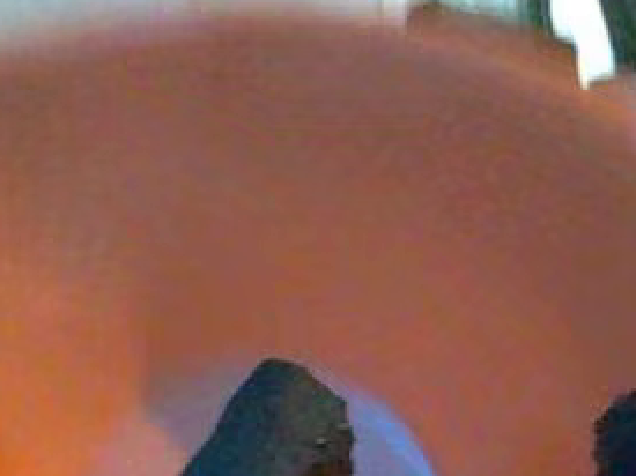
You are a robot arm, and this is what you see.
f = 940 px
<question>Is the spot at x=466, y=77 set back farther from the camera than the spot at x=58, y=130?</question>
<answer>No</answer>
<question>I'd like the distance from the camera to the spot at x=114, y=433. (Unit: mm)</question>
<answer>224 millimeters</answer>
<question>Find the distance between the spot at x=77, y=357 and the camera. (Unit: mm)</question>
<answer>224 millimeters</answer>
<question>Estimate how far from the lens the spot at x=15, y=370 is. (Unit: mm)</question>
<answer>223 millimeters</answer>
